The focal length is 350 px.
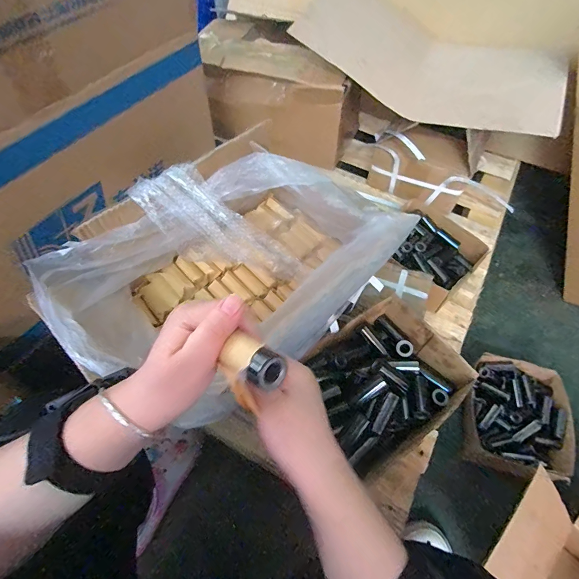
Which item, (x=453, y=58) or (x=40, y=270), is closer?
(x=40, y=270)

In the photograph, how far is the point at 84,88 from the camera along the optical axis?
47.0 centimetres

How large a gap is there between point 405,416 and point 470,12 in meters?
1.04

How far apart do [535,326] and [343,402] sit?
627 mm

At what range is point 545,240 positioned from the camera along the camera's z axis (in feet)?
2.77

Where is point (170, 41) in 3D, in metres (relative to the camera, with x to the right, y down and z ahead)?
(-0.184, -0.382, 0.542)

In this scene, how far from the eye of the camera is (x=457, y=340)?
671 mm

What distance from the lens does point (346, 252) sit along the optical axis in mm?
382

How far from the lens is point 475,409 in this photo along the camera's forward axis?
0.67 metres

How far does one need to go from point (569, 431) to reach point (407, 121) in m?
0.67

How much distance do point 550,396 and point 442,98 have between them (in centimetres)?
64.1

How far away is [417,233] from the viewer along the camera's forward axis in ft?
2.36

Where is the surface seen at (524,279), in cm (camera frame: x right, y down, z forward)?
(58.2, -2.6, 86.9)

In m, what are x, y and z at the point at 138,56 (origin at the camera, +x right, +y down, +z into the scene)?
(-0.219, -0.339, 0.511)

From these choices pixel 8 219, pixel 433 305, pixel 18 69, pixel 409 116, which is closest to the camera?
pixel 18 69

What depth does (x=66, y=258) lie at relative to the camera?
0.40 metres

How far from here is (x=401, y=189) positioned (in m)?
0.82

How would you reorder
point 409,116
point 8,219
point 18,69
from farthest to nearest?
point 409,116, point 8,219, point 18,69

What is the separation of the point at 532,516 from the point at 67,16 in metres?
0.85

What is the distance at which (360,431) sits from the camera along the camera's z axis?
16.01 inches

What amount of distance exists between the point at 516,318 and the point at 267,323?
0.73m

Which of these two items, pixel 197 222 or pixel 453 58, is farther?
pixel 453 58

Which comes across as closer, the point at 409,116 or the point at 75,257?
the point at 75,257
